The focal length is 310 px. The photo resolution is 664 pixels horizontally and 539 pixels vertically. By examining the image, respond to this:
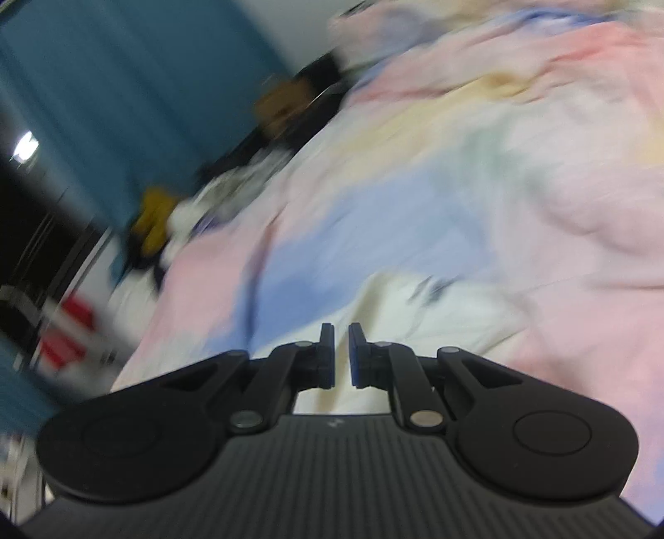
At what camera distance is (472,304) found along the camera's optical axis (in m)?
0.239

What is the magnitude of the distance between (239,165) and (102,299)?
1031 mm

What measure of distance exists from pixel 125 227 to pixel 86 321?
0.542 metres

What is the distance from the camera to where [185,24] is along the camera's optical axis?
124.7 cm

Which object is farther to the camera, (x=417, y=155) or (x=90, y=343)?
(x=90, y=343)

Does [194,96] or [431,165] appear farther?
[194,96]

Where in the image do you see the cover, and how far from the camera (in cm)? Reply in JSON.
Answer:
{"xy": [457, 187], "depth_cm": 34.8}

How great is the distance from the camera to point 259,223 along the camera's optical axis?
52.7 centimetres

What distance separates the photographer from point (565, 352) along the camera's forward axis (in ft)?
0.551

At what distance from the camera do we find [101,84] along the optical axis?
1.058m

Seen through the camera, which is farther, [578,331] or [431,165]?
[431,165]

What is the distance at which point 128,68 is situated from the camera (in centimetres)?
113.2

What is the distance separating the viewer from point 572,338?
17.0 centimetres

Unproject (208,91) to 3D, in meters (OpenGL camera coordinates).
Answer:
(-0.733, 0.939, -1.450)

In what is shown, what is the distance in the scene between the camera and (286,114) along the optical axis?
1491mm

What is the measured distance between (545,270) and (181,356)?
1.575 ft

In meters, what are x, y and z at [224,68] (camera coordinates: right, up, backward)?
(-0.667, 1.110, -1.474)

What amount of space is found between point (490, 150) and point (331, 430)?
362 mm
